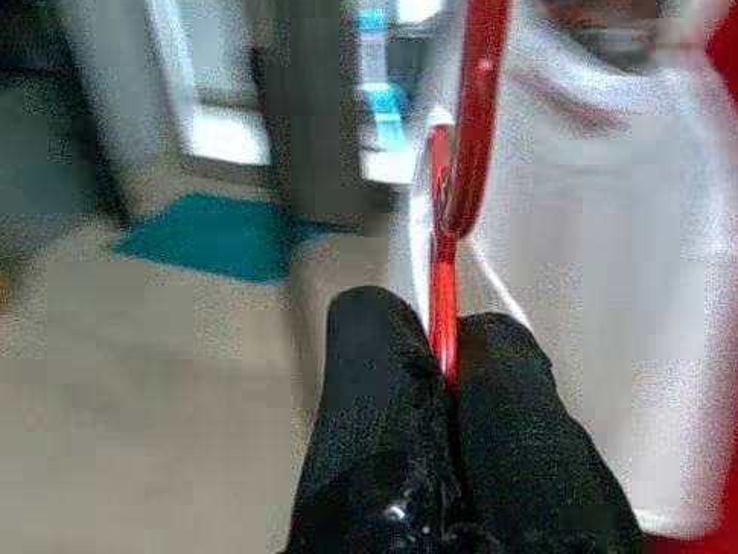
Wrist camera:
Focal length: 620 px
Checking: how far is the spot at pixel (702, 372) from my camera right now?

about 31.4 cm

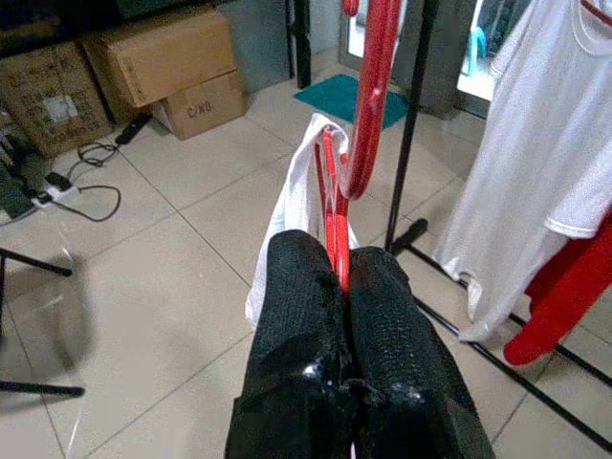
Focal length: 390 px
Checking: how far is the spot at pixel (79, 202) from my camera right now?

about 140.4 cm

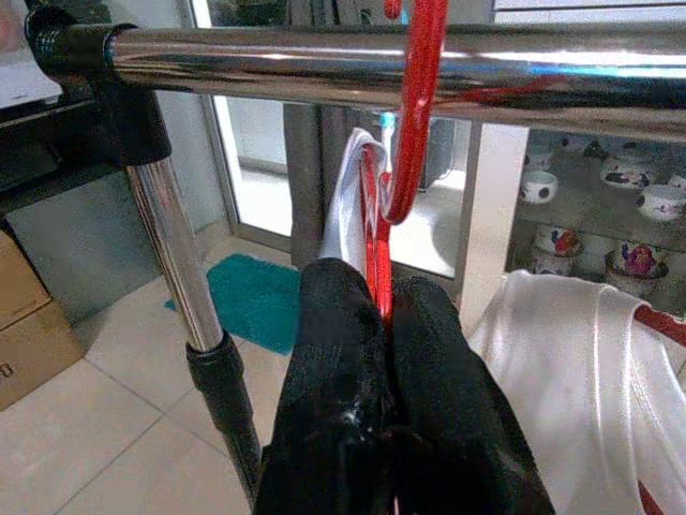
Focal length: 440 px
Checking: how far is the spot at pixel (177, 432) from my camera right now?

about 101.2 cm

